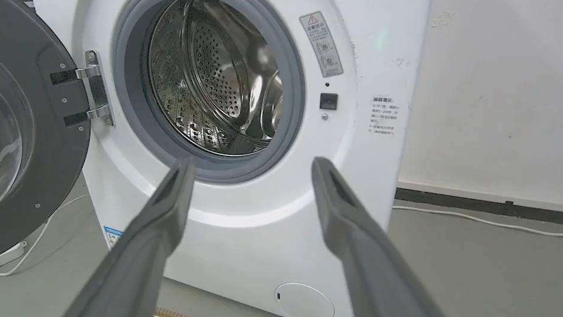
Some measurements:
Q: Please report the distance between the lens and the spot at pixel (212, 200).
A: 52.9 cm
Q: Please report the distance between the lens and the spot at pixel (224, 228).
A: 52.8 cm
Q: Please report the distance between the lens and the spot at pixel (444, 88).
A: 82.7 cm
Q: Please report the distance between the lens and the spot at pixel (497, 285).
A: 72.5 cm
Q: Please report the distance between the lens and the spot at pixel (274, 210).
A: 49.4 cm
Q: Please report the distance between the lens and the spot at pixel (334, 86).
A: 38.2 cm
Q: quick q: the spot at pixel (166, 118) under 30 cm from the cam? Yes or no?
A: No
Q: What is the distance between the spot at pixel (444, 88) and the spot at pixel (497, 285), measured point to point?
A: 49.3 cm
